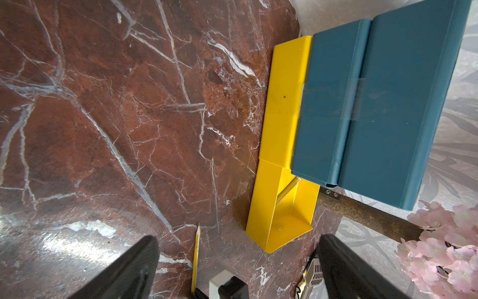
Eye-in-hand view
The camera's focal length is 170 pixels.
Estimate the distance between the fingertips and the yellow pencil seen at (198,232). I need it in cm. Round it. Write numbers in words.
twenty-two centimetres
